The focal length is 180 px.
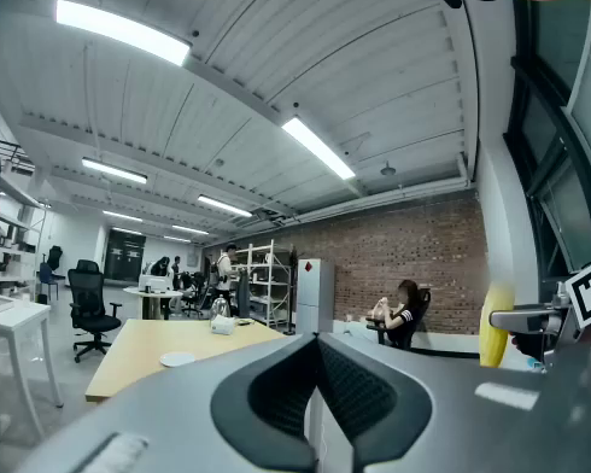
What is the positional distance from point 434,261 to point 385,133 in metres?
1.982

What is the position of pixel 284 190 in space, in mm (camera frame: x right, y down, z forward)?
(-234, -930, 3572)

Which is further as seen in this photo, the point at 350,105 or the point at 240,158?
the point at 240,158

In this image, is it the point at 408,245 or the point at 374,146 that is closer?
the point at 374,146

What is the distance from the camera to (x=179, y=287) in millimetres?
4377

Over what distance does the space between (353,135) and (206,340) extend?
2458 mm

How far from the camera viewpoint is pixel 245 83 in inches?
55.82

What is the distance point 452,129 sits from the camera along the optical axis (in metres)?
1.520

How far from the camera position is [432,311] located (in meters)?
2.136

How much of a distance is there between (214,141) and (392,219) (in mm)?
3048

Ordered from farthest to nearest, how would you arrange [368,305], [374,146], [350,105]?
[368,305], [374,146], [350,105]

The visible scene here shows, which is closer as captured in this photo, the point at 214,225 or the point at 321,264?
the point at 321,264

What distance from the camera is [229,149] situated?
239.8cm

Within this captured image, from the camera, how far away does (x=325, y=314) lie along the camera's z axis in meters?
3.031

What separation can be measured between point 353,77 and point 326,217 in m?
2.801

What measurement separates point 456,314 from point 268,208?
3.966 meters

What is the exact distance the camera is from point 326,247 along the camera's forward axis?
376.3 centimetres

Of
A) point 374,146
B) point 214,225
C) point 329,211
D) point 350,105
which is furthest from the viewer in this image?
point 214,225

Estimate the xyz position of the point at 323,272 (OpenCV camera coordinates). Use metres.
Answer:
(0.501, 0.635, 3.147)

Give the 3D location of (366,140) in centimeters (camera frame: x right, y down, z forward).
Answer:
(87.0, -122.7, 204.3)

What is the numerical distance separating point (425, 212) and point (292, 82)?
103.86 inches

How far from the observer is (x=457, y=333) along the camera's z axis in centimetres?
179.9

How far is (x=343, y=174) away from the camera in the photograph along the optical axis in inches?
88.39
